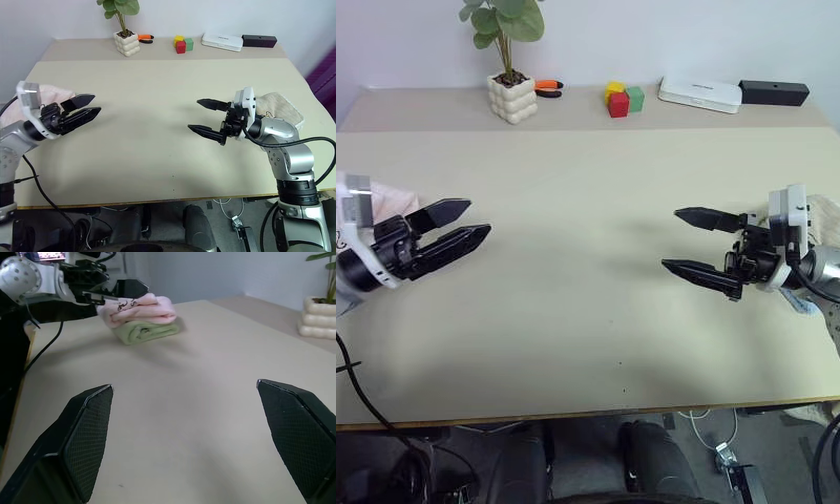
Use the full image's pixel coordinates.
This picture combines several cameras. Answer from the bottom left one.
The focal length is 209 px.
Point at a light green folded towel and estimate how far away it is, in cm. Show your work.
Position in the image: (148, 331)
Edge pixels: (116, 335), (177, 323)
Apparent size = √((177 - 116)² + (335 - 323)²) = 62 px
True size ≈ 15.5 cm
Distance = focal length · true size / apparent size = 209 · 15.5 / 62 = 52.2 cm
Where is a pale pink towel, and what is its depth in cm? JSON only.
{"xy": [140, 306], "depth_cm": 48.1}
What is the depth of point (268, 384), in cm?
9.2
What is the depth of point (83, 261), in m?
0.337
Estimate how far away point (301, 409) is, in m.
0.070
